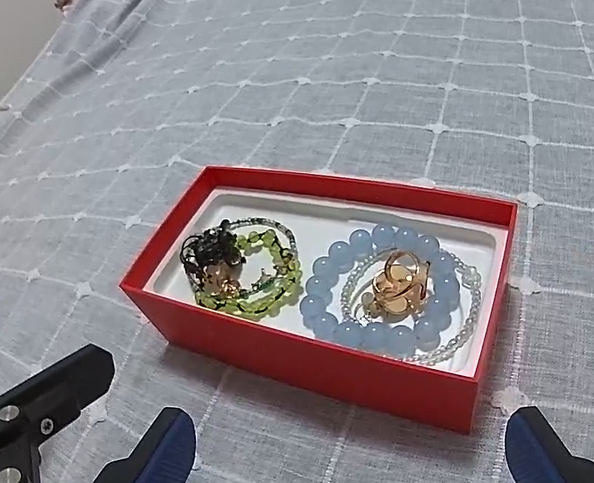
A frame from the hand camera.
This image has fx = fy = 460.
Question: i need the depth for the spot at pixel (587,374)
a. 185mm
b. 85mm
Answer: a. 185mm

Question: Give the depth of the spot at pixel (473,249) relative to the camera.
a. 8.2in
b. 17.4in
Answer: a. 8.2in

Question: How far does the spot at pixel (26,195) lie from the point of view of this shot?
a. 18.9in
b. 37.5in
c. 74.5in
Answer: a. 18.9in

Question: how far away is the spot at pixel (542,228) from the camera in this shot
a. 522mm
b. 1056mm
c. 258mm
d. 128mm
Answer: c. 258mm

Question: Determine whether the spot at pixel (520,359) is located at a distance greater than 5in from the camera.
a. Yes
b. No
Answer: a. Yes

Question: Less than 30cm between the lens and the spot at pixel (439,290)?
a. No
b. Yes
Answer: b. Yes

